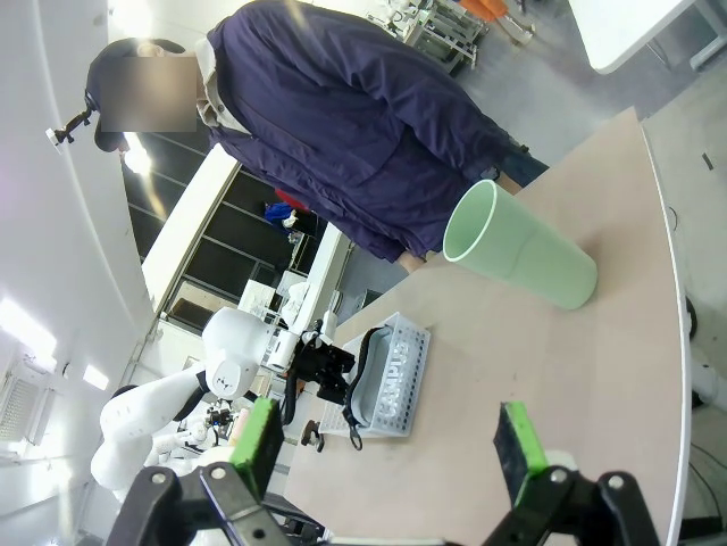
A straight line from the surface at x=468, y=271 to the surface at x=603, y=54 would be 439 mm long.
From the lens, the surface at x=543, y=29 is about 2623 mm away.
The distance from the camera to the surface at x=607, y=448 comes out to 302 mm.
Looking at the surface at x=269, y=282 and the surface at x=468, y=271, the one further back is the surface at x=269, y=282.
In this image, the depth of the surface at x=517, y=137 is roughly 2466 mm.
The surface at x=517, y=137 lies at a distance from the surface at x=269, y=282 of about 4098 mm.
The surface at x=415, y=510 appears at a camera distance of 529 mm.
